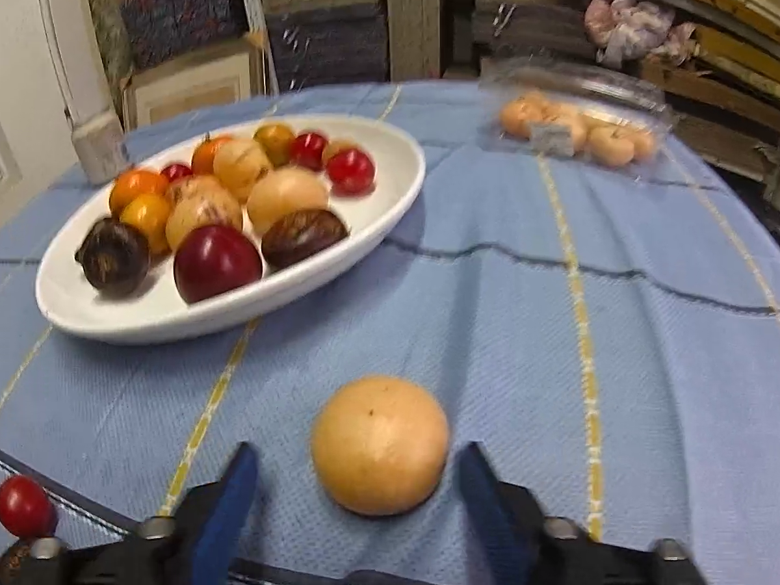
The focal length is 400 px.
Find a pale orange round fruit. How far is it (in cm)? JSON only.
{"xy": [379, 443], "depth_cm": 10.9}
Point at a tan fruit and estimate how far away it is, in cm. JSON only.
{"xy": [610, 147], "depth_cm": 25.5}
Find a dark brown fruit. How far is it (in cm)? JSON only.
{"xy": [112, 255], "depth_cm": 18.2}
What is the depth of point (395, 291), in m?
0.19
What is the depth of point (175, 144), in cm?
42.8
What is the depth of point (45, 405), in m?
0.17
